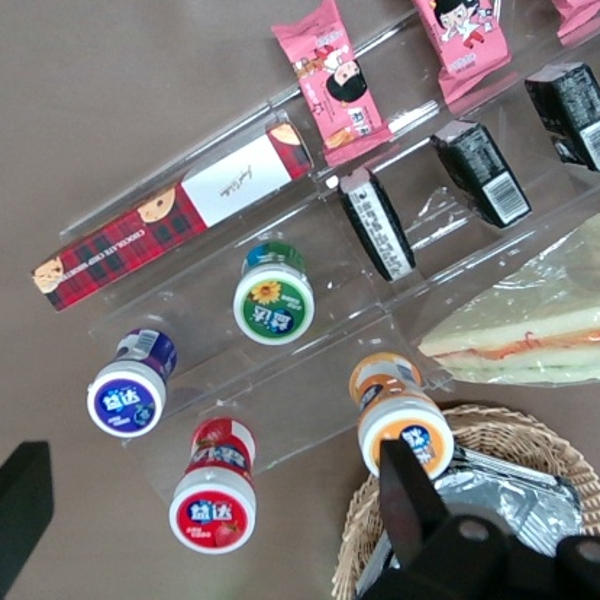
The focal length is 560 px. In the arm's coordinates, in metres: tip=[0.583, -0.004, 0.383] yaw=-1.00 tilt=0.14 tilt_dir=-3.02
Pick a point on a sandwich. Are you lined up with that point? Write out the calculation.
Sandwich: pixel (570, 318)
Where the gripper would land: (270, 211)
Gap right in the image ≈ 0.172 m
Gap up in the image ≈ -0.025 m
Image right, in the arm's axes = (cos(yaw), sin(yaw)) = (cos(-1.00), sin(-1.00)) = (0.540, -0.841)
Image up, in the arm's axes = (-sin(yaw), cos(yaw)) = (0.841, 0.540)
Move = gap right × image right + gap up × image up = 0.172 × (0.540, -0.841) + (-0.025) × (0.841, 0.540) = (0.072, -0.158) m
New position = tip + move = (0.583, -0.004) + (0.072, -0.158) = (0.655, -0.162) m
Distance to move = √(0.072² + (-0.158)²) = 0.174 m
Lined up (within 0.02 m)? 0.174 ≥ 0.02, so no
